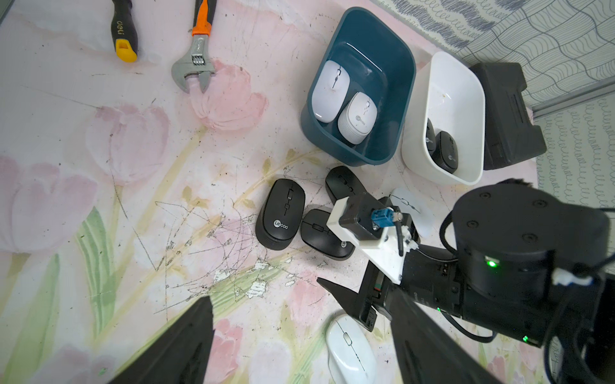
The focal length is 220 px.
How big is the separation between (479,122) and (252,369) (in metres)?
0.59

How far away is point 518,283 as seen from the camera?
136 millimetres

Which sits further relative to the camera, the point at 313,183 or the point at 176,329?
the point at 313,183

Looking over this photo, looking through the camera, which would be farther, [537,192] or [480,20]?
[480,20]

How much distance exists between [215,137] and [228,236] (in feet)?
0.44

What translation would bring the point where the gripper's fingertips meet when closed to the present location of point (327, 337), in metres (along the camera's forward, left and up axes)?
(0.218, -0.036, -0.155)

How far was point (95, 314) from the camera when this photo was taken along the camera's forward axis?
0.24 metres

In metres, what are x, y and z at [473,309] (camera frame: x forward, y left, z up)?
(0.182, -0.144, -0.097)

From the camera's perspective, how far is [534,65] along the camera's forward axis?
0.58m

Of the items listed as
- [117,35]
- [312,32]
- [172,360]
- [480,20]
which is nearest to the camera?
[172,360]

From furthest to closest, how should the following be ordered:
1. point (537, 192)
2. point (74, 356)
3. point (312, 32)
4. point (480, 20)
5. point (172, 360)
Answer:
point (480, 20) > point (312, 32) > point (74, 356) > point (537, 192) > point (172, 360)

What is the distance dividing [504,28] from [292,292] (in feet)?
2.40

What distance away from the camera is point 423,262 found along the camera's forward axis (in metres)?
0.21

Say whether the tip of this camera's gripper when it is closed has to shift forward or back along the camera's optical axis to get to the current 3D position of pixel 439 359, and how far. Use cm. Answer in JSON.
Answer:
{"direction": "back", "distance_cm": 2.8}

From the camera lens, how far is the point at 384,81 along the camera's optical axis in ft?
1.46

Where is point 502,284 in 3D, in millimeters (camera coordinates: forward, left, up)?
(141, -131, -60)

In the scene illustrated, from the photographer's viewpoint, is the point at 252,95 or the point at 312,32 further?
the point at 312,32

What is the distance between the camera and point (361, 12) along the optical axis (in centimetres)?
36.8

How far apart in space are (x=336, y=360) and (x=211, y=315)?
11.23 inches

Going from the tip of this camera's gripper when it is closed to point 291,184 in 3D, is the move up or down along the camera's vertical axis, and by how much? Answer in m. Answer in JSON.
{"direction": "up", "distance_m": 0.054}

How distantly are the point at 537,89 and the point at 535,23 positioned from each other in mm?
254

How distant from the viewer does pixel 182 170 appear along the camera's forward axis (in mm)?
288

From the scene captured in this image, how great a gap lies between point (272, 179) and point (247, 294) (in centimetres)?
15.7

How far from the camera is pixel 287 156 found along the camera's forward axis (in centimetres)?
34.7

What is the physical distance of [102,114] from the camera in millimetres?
264

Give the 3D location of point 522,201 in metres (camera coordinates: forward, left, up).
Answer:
(0.142, -0.145, -0.009)

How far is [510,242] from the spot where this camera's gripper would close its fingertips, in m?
0.13
